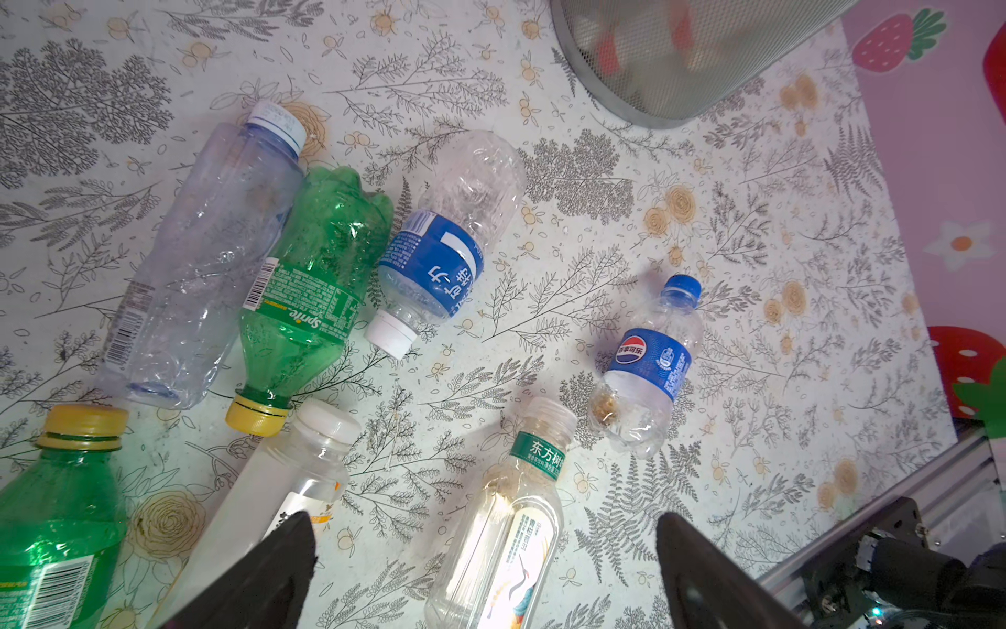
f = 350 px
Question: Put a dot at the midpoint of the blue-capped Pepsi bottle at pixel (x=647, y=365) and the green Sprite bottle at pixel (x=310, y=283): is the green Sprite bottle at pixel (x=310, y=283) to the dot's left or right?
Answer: left

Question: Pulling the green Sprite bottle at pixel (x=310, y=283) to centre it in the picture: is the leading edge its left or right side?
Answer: right

